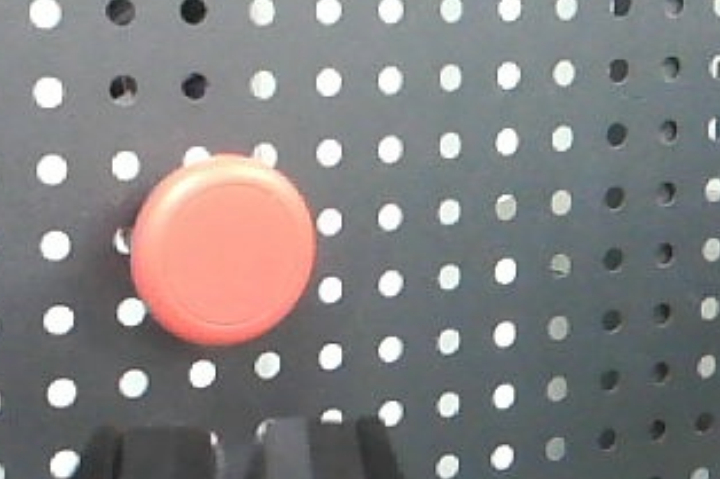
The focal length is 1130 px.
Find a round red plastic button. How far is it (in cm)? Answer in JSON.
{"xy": [223, 248], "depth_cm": 22.8}
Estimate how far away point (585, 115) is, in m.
0.277
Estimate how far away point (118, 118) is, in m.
0.232
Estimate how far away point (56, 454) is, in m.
0.242
